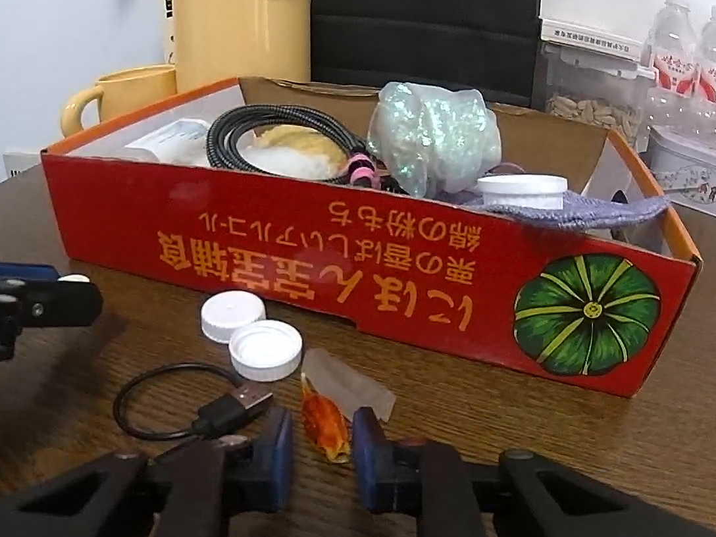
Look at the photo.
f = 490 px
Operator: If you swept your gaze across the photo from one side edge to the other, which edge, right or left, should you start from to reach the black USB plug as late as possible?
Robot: Right
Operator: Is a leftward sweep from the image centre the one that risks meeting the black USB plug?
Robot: Yes
